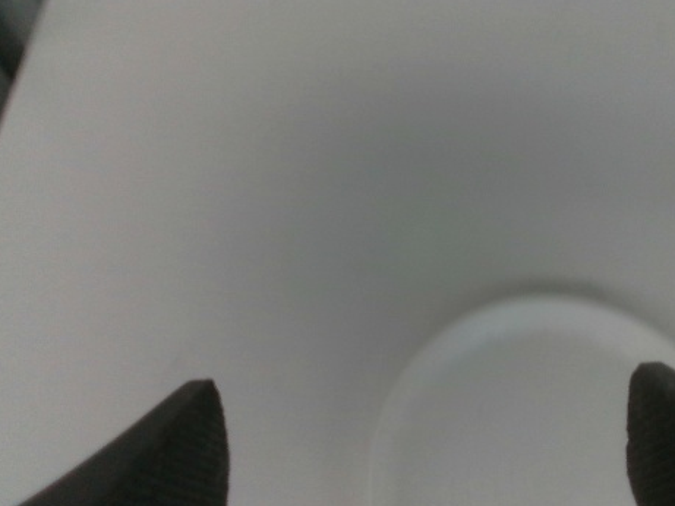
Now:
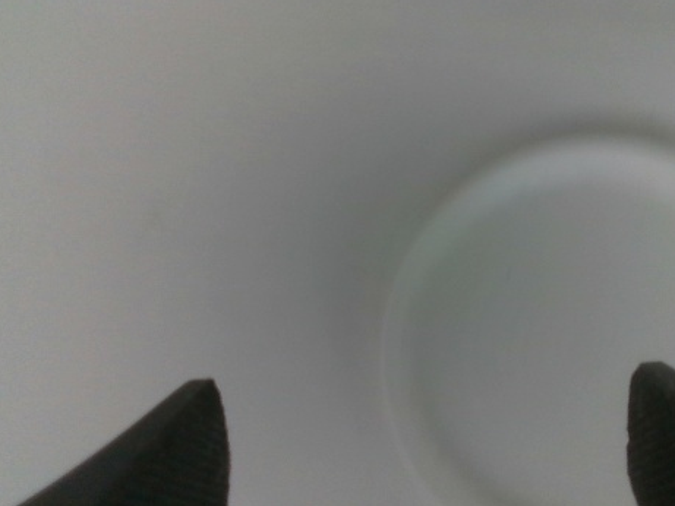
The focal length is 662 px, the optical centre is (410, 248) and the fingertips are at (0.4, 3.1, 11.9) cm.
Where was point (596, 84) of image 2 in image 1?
[545, 253]
